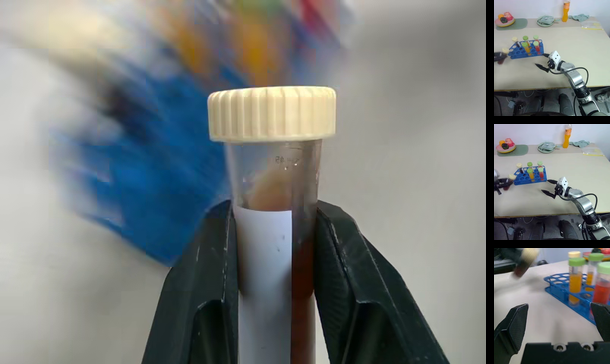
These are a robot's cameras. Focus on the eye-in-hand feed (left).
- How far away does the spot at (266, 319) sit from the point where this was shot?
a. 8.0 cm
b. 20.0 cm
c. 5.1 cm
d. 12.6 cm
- a.
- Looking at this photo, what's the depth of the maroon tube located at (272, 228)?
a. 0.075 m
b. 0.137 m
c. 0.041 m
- a.
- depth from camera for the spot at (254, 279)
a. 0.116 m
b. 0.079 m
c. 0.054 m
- b.
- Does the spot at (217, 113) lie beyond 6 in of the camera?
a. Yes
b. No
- b.
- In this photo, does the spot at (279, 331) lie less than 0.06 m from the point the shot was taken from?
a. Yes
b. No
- b.
